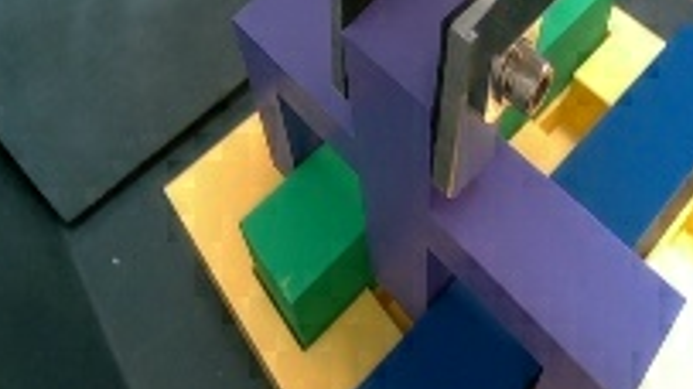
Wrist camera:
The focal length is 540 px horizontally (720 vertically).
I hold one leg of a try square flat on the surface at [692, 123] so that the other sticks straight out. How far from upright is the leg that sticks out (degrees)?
1
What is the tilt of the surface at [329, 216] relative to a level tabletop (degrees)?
2
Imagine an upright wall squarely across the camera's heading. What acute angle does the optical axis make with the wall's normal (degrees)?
51
